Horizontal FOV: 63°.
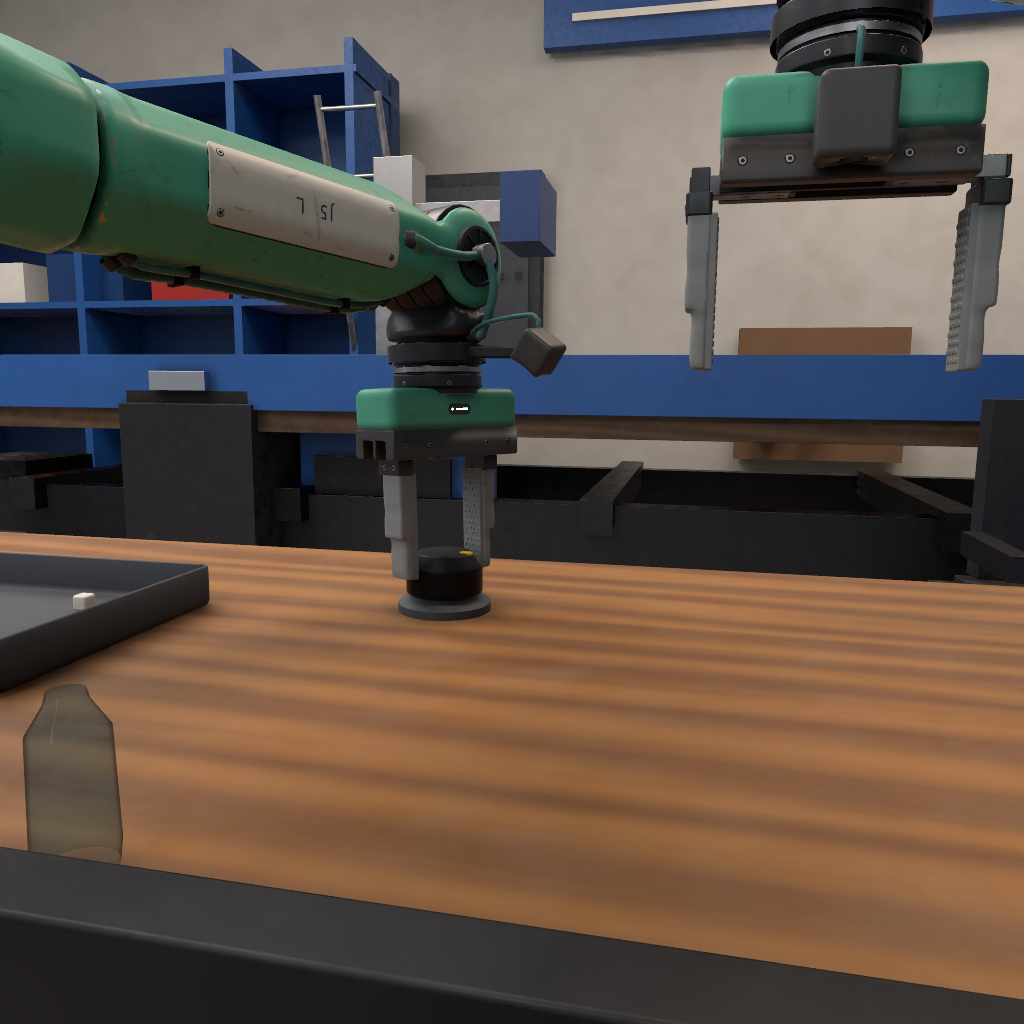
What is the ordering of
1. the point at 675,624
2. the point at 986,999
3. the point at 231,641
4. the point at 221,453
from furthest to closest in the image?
the point at 221,453, the point at 675,624, the point at 231,641, the point at 986,999

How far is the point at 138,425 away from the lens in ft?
10.252

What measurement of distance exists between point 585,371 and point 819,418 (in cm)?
75.9

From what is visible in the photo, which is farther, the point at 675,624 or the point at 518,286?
the point at 518,286

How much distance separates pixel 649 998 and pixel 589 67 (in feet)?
21.357

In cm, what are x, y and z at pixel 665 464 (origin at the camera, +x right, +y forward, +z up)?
(112.5, 607.2, 34.8)

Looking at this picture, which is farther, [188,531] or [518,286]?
[518,286]

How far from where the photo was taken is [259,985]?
0.176m

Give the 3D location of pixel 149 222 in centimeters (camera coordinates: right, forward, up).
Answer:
(-17.2, 39.2, 13.7)

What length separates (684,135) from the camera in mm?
5732

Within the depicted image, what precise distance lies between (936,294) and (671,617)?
5840mm

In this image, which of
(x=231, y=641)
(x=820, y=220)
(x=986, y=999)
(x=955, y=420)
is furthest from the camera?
(x=820, y=220)

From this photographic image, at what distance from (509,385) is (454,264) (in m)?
2.290

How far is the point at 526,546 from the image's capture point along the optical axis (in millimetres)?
3090

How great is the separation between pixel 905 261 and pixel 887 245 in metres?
0.160

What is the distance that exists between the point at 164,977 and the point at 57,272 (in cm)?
687.4

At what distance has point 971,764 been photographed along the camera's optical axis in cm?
36.1

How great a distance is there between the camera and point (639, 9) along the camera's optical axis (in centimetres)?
553.3

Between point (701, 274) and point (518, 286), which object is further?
point (518, 286)

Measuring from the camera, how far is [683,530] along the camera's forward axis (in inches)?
116.38

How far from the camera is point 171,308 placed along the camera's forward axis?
5725mm

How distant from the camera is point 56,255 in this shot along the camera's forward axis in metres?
5.964

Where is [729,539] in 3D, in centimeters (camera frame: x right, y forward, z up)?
(76.8, 292.6, -9.7)
